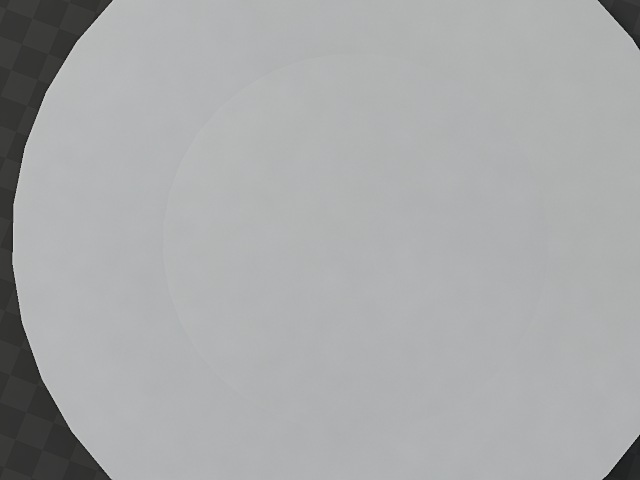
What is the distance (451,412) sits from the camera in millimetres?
691

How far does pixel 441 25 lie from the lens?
0.708m

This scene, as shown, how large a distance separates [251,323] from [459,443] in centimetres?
7.6

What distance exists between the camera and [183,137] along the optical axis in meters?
0.705

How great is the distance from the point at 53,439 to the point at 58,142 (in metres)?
0.094

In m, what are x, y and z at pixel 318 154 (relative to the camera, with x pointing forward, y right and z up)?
(0.706, 0.000, 0.027)

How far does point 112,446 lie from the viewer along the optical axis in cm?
67.5

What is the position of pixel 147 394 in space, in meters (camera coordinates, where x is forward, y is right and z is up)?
(0.684, -0.054, -0.048)

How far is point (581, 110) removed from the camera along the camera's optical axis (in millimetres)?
701

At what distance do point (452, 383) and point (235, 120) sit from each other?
10.9 centimetres

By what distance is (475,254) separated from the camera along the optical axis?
0.700 m

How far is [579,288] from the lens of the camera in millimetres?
694

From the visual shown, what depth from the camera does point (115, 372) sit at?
684mm

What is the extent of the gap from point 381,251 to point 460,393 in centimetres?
5.2

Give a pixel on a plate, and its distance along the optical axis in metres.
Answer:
(339, 240), 0.701 metres
